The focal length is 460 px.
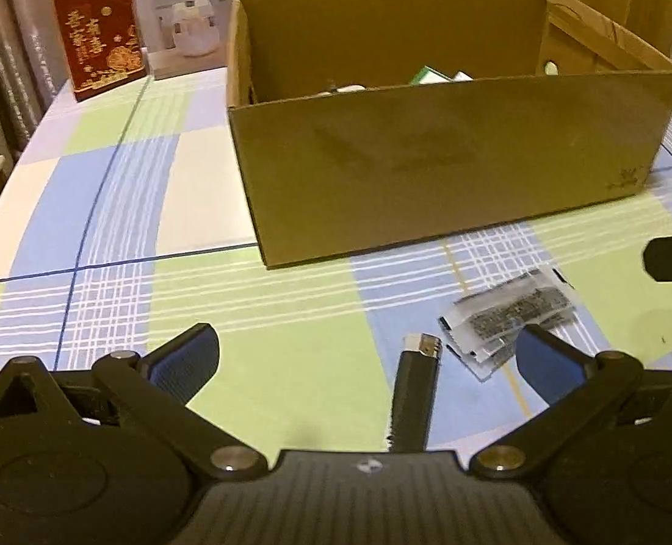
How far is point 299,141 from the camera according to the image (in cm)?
24.3

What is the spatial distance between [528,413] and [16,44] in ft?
5.537

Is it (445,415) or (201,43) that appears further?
(201,43)

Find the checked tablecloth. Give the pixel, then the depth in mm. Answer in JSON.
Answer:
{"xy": [148, 220], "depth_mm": 361}

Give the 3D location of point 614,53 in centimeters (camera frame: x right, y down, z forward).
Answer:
(25.1, -19.2, 31.9)

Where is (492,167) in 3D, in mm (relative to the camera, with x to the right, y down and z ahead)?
(104, -68, 285)

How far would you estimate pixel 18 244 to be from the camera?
34.9cm

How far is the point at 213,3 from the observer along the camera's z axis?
46.8cm

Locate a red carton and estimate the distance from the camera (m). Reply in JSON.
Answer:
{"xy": [96, 25], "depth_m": 0.451}

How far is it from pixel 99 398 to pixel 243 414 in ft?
0.580

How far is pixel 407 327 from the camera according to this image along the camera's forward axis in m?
0.287

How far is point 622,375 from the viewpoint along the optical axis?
78 millimetres

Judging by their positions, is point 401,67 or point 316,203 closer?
point 316,203

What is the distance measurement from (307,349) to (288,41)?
29.0cm

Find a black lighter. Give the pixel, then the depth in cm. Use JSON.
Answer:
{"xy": [414, 391], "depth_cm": 24.7}

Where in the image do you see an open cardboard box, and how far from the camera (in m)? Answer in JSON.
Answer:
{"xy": [441, 160], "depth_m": 0.272}

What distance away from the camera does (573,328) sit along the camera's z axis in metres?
0.273

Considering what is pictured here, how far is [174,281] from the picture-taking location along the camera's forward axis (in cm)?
32.0

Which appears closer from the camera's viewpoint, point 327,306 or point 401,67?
point 327,306

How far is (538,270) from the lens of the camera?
0.922ft

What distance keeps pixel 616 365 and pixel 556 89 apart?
22.3 cm
